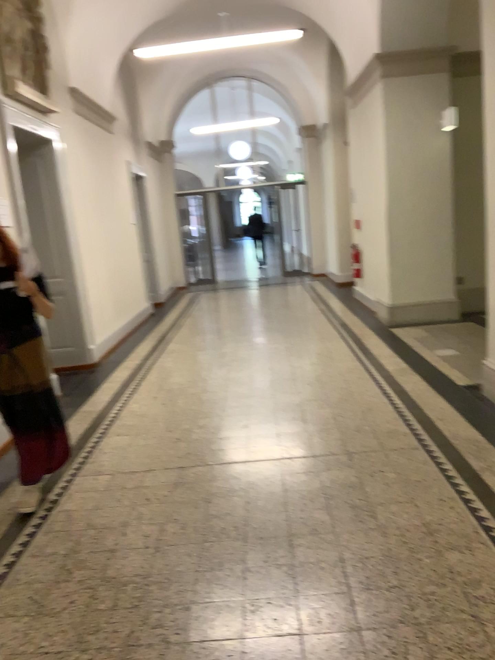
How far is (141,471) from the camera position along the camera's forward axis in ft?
10.7

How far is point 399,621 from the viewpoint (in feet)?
6.27

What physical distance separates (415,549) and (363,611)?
16.9 inches

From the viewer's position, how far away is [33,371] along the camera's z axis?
3074 millimetres

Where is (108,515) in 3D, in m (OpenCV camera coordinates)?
(-0.71, 0.95, 2.80)

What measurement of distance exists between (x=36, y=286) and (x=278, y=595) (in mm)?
2067

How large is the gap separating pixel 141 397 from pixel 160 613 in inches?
109

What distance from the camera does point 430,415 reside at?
3.66 metres

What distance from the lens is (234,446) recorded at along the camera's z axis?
3518 millimetres

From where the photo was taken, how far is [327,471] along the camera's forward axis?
304cm

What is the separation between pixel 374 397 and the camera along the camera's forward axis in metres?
4.13

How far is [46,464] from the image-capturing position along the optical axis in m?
3.09

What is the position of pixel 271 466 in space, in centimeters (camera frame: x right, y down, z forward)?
(13, 80, 318)

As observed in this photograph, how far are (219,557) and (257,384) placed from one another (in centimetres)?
246

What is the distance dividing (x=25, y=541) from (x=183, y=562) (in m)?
0.83

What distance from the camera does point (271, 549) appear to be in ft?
7.84

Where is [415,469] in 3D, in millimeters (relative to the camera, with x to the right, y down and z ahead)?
(888, 753, 2951)

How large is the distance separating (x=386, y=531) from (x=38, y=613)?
1.47 metres
